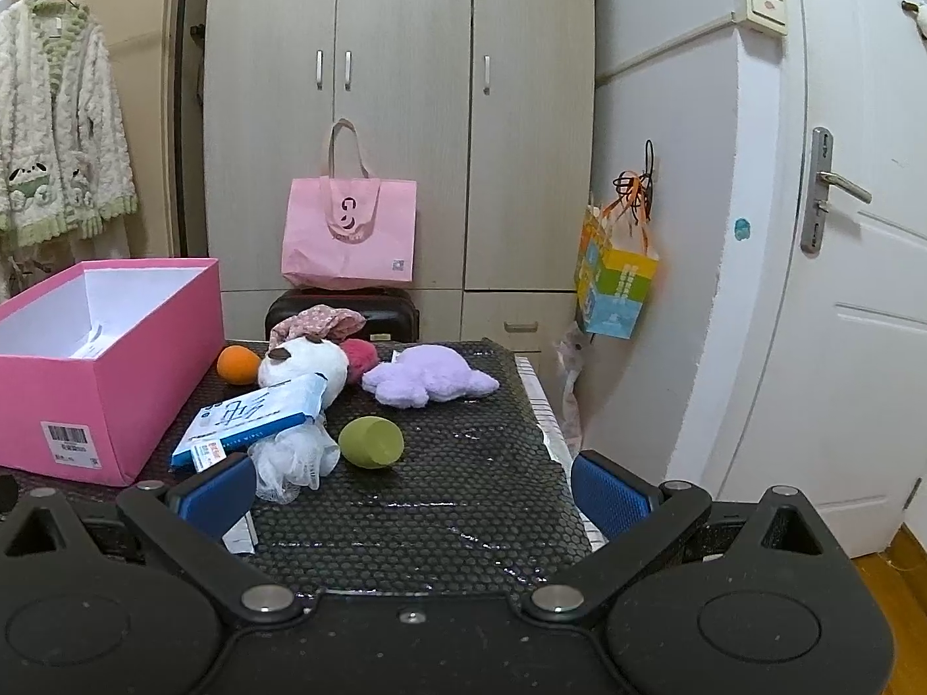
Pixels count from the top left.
1. If the open pink box at (77, 391) gets towed away from the middle of the image, which side goes last, right or left?
[A] left
[B] right
B
2. If this image were mirrored left-to-right, would the blue-white tissue pack at (251, 417) then be to the left or right of the purple plush at (429, 381)?
[A] left
[B] right
B
